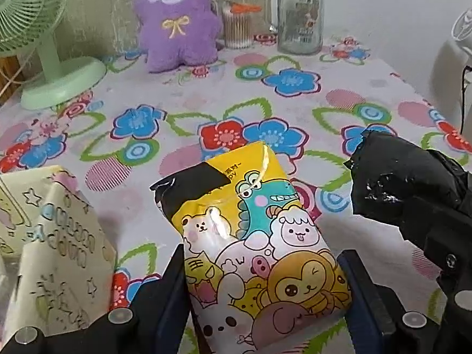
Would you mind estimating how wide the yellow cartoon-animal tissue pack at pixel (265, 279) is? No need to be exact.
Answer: around 0.05 metres
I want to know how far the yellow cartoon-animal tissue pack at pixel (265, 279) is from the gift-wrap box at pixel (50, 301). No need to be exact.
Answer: around 0.11 metres
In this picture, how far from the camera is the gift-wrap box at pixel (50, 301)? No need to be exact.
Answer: around 0.13 metres
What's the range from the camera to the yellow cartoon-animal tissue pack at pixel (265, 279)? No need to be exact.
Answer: around 0.10 metres
